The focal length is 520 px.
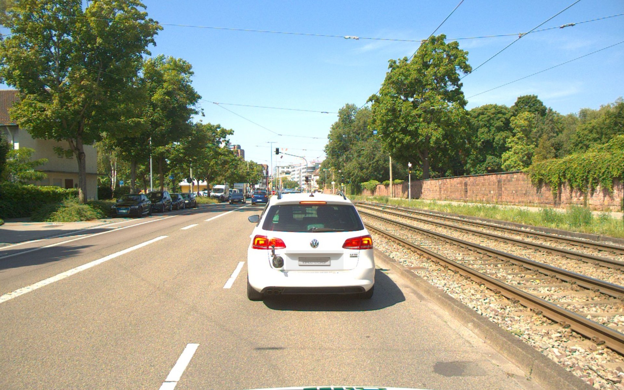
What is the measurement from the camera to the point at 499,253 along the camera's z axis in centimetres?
1181

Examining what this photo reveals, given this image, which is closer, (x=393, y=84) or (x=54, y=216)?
(x=54, y=216)

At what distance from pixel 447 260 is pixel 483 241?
473 centimetres

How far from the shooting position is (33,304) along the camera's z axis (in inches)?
278

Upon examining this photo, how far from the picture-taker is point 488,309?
6.39 metres

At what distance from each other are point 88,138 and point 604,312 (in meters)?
33.2

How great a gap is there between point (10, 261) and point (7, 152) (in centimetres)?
1817

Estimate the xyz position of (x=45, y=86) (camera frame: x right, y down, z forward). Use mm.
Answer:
(-16067, -5932, 30998)

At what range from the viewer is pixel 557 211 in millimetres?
17587

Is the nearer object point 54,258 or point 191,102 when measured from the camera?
point 54,258

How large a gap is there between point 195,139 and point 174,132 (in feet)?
37.4

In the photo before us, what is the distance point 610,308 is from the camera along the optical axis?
671cm

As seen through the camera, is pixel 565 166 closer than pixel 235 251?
No

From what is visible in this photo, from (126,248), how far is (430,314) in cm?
945

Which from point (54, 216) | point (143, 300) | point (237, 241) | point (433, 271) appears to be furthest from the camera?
point (54, 216)

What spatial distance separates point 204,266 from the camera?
10.3 metres

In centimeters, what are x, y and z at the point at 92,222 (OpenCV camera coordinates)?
(-1213, 158, 2839)

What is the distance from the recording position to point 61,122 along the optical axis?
32904 millimetres

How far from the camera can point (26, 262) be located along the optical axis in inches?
462

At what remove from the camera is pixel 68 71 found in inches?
1408

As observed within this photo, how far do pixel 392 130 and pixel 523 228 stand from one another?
128 ft

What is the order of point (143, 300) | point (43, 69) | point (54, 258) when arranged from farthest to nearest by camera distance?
point (43, 69), point (54, 258), point (143, 300)

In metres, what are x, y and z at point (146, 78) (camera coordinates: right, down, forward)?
(-14.21, -9.01, 43.63)
